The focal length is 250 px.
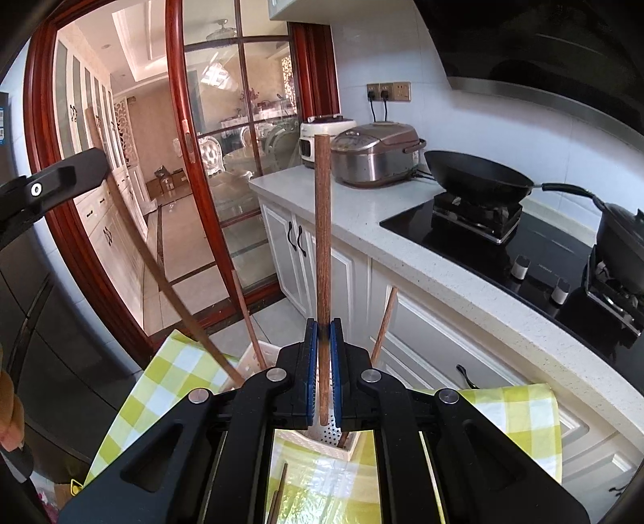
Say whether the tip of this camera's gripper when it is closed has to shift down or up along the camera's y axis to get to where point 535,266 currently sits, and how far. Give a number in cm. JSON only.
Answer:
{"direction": "up", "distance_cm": 3.7}

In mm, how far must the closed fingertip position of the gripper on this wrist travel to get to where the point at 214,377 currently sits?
374

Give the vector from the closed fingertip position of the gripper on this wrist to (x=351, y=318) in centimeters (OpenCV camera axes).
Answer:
(9.5, 14.0, 70.9)

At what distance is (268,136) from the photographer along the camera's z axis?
1210 millimetres

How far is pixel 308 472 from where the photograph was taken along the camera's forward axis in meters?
0.257

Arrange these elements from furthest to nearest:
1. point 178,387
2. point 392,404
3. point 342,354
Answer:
1. point 178,387
2. point 342,354
3. point 392,404

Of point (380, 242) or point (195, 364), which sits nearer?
point (195, 364)

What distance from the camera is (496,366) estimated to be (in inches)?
14.98

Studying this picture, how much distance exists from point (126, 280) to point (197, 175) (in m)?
1.114

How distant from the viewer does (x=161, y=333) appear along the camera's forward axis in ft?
4.662

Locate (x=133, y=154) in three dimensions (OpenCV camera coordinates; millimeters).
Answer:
(-3636, -2140, 3328)

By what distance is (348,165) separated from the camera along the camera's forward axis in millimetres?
783

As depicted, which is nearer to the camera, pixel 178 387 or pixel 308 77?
pixel 178 387

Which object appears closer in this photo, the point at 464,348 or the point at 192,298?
the point at 464,348

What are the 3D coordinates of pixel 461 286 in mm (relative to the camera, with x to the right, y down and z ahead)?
(243, 36, 393)

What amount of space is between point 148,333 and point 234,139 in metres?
1.426

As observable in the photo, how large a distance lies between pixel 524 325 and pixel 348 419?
0.397m

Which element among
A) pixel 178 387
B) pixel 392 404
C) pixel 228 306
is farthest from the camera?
pixel 228 306

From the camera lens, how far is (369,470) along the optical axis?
252mm

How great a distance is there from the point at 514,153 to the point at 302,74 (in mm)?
1122

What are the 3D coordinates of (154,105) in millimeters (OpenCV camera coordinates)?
(-3493, -3318, 3422)

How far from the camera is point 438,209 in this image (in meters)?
0.597

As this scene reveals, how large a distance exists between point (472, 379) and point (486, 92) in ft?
2.691

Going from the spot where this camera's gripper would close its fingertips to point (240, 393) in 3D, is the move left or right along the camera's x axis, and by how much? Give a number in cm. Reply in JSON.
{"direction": "left", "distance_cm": 2.8}

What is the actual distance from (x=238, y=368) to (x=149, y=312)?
73.89 inches

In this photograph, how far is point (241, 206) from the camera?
1.305m

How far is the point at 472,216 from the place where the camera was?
526 millimetres
